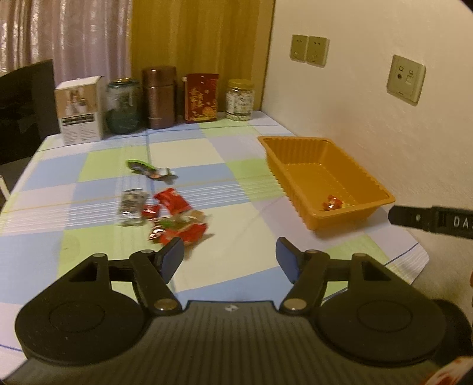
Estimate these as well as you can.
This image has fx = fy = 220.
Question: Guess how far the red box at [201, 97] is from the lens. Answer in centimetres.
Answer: Approximately 65.9 centimetres.

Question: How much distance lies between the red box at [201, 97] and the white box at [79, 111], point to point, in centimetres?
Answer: Approximately 37.9 centimetres.

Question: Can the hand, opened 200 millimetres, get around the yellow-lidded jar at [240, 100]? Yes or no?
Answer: Yes.

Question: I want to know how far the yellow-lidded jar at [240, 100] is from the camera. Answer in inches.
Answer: Approximately 27.8 inches.

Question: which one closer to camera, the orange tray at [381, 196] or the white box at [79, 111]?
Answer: The orange tray.

